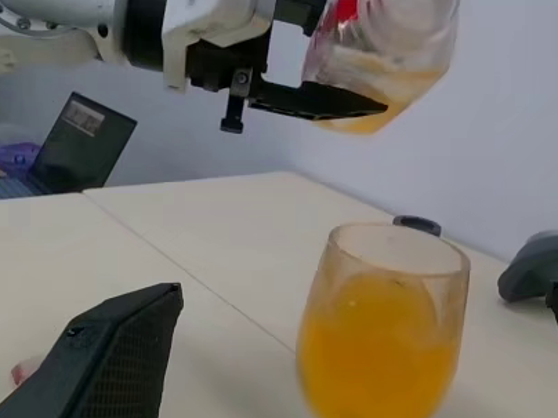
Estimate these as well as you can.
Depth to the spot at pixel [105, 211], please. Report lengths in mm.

About 655 mm.

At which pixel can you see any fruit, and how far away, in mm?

I can't see the fruit here.

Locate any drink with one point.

[394, 97]

